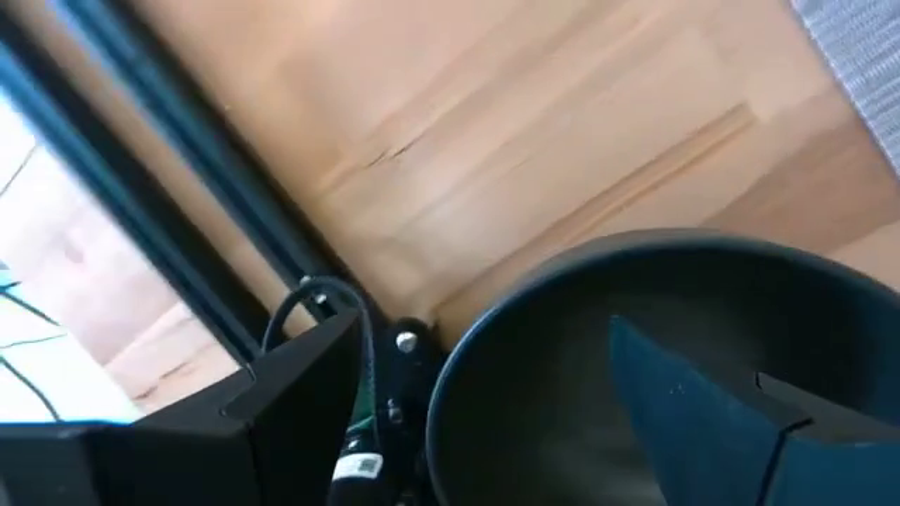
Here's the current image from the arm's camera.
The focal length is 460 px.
**Question:** Along the direction of approach, how far does the bowl at (542,387) lie ahead of the tips, in centimeters?
**Answer:** 6.5

**Question:** to point at the bowl at (542,387) how must the gripper move in left right and up down
Give it in centimeters.
**Answer:** 2.7 right and 6.2 down

